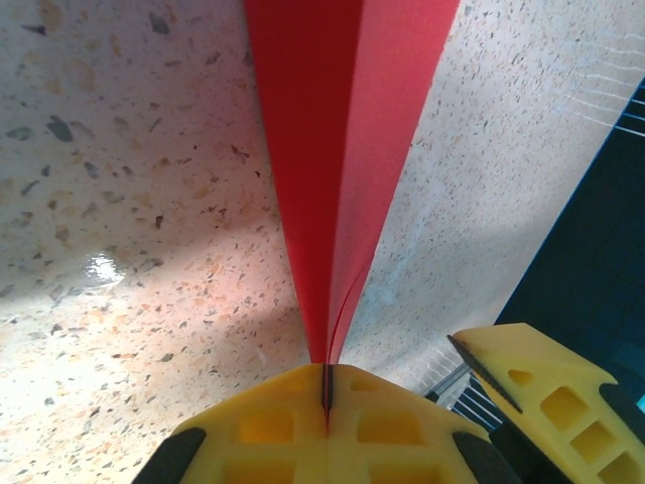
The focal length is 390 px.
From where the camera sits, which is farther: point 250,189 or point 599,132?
point 599,132

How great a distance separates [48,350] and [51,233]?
3.1 centimetres

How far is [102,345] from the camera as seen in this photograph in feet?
0.33

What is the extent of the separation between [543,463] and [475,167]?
146mm

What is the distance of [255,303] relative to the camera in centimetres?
13.7

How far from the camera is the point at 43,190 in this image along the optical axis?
0.07 metres

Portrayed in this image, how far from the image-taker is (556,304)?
1.959 ft

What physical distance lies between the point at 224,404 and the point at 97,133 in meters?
0.06

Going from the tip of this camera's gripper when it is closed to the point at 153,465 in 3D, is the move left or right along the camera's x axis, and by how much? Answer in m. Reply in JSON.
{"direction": "left", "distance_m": 0.025}

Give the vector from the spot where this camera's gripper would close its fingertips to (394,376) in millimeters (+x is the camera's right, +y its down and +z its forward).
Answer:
(59, 78, 232)

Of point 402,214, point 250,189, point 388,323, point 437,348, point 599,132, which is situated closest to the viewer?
point 250,189

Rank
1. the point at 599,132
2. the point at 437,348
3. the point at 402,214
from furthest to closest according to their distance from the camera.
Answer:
the point at 599,132
the point at 437,348
the point at 402,214

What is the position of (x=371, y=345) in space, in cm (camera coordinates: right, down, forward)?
(3.1, 6.5, 24.6)

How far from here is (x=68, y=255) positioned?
0.270 feet

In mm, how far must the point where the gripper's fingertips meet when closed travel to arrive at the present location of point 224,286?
47

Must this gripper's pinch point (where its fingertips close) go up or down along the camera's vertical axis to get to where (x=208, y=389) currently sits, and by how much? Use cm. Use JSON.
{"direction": "down", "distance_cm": 2.0}

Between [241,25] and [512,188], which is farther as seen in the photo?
[512,188]

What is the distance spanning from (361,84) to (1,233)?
0.284 feet

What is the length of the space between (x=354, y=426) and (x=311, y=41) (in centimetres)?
8.1

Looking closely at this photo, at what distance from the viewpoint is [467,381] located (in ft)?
2.17

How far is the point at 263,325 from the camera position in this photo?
0.485 feet

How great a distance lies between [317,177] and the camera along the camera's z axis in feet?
0.35

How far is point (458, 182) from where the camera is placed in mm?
213

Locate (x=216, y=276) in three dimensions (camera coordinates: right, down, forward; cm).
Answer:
(-3.2, 1.1, 11.7)

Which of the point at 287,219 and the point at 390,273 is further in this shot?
the point at 390,273

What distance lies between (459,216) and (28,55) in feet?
0.73

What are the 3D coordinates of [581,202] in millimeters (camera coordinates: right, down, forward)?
(380, -58, 571)
